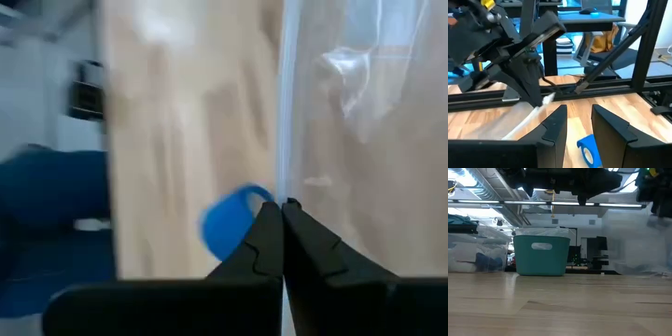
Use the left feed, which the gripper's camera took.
Say how much deeper pixel (24, 138) sits than the slack sheet at (392, 122). -> Along the depth axis, pixel (24, 138) lies beyond the slack sheet at (392, 122) by 249.5 centimetres.
Is it the case that pixel (203, 259) is closer to the camera than pixel (338, 189)? Answer yes or no. -> no
Tell me if pixel (45, 143) is beyond 200 centimetres from the camera. Answer yes or no. -> yes
How far is pixel (345, 46) from me, looking through this camera? -> The distance from the camera to pixel (345, 46) is 23.8 centimetres.
Measure the straight-line distance from pixel (45, 143) to the slack sheet at (392, 122). -> distance from pixel (45, 143) to the slack sheet at (392, 122) is roughly 270.4 centimetres
How far away does pixel (308, 175) sit from the point where this was shot? -> The distance between the lens and pixel (308, 175) is 25.4 centimetres.
